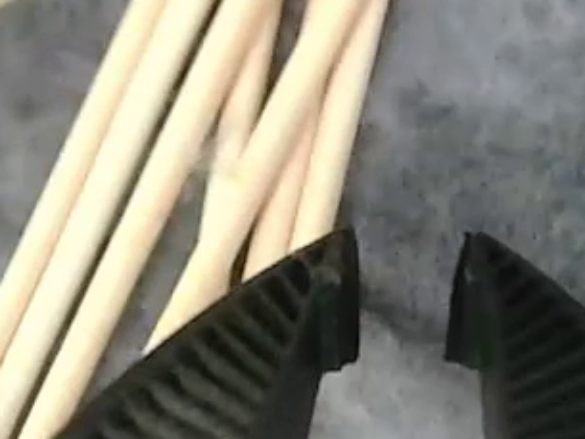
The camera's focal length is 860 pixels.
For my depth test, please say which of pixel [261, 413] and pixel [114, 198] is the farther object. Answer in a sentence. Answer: Of pixel [261, 413] and pixel [114, 198], the more remote from the camera is pixel [114, 198].
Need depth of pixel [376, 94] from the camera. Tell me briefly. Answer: The depth of pixel [376, 94] is 13.0 centimeters.
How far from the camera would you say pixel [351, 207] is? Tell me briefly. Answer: The depth of pixel [351, 207] is 13.4 centimeters.
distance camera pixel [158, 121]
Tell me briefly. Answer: The camera is separated from pixel [158, 121] by 13.3 centimeters.
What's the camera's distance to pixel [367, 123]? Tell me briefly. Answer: Looking through the camera, pixel [367, 123] is about 13.1 centimeters away.
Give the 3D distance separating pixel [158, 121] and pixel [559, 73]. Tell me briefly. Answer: Straight-line distance, pixel [158, 121] to pixel [559, 73]: 6.0 centimeters.
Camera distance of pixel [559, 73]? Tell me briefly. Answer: The photo places pixel [559, 73] at a depth of 12.2 centimeters.
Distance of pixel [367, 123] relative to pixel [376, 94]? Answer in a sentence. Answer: A straight line from pixel [376, 94] to pixel [367, 123] would be 0.5 centimeters long.
